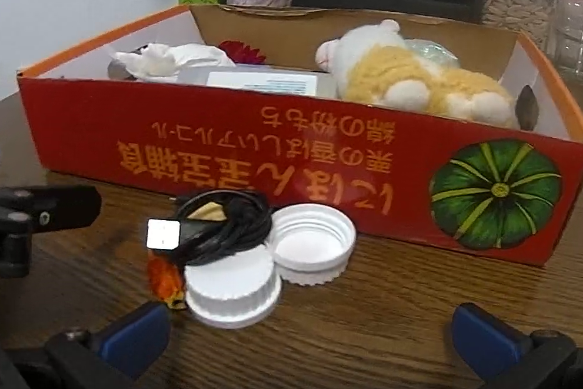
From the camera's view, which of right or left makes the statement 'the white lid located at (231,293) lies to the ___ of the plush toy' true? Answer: left
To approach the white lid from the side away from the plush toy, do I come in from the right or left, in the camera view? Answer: left
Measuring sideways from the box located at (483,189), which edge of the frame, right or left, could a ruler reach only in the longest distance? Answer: left
